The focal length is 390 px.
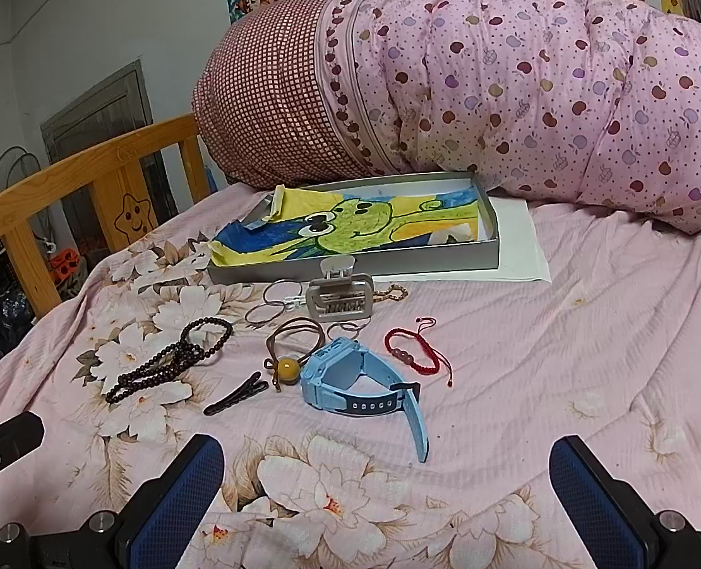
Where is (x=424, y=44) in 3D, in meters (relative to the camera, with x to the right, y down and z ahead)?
(0.097, -0.356, 0.485)

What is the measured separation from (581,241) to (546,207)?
0.103 metres

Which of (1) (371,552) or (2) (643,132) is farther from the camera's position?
(2) (643,132)

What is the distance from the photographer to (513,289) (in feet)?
1.191

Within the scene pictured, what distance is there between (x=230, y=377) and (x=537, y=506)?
256 mm

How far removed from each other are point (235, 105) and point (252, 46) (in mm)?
118

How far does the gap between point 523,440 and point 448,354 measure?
99 millimetres

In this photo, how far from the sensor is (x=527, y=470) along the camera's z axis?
0.190 meters

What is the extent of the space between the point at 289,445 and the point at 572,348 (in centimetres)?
22.7

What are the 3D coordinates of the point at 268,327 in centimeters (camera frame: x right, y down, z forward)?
(-8.0, 4.1, 37.4)

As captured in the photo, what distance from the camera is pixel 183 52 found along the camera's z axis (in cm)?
119.5

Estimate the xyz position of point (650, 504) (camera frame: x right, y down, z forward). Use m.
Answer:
(0.169, 0.121, 0.144)

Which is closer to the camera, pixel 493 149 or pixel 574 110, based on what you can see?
pixel 574 110

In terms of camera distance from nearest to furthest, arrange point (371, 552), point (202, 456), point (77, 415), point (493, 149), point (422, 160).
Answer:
point (202, 456) < point (371, 552) < point (77, 415) < point (493, 149) < point (422, 160)

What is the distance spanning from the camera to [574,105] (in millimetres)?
402

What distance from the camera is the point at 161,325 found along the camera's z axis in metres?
0.408

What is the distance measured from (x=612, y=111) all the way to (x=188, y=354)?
22.55 inches

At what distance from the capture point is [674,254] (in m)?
0.349

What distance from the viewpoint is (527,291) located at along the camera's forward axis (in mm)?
352

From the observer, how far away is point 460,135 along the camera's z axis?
521mm

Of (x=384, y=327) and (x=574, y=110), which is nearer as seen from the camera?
(x=384, y=327)

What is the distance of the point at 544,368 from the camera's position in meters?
0.259

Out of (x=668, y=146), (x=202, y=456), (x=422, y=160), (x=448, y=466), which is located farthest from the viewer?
(x=422, y=160)
